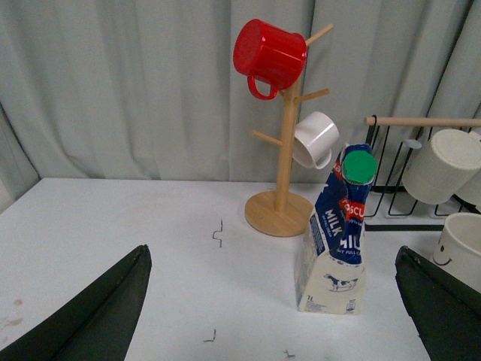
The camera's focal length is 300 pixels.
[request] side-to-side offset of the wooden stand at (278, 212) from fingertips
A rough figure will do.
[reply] About 0.06 m to the right, I think.
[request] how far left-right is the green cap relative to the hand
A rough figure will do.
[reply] Best guess: 0.10 m to the right.
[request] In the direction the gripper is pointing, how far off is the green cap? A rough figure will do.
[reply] 0.17 m in the pointing direction.
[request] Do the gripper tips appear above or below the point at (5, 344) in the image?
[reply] The gripper tips appear above the point at (5, 344) in the image.
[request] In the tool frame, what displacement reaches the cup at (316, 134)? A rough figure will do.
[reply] Move the gripper 0.11 m to the right, 0.10 m down and 0.36 m forward.
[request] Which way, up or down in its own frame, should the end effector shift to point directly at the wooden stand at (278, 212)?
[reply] The gripper should go down.
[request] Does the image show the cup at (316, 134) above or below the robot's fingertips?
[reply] In the image, the cup at (316, 134) is above the robot's fingertips.
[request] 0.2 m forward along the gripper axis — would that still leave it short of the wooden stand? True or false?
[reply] True.
